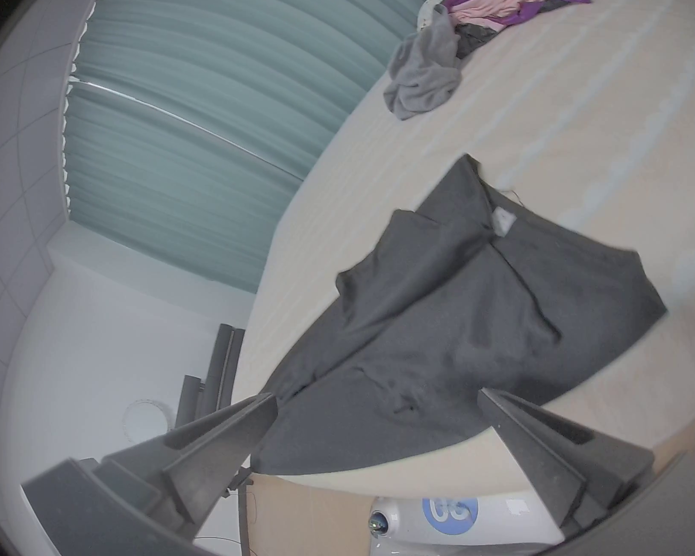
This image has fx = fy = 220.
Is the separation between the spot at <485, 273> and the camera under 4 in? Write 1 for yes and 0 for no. 0
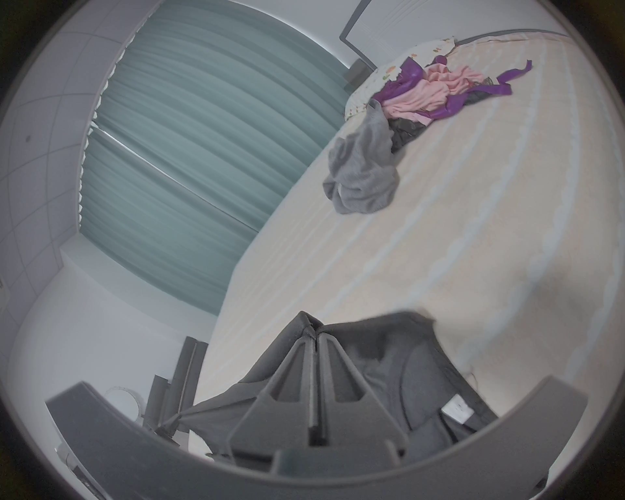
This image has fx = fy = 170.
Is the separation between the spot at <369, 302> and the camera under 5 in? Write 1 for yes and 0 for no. 0
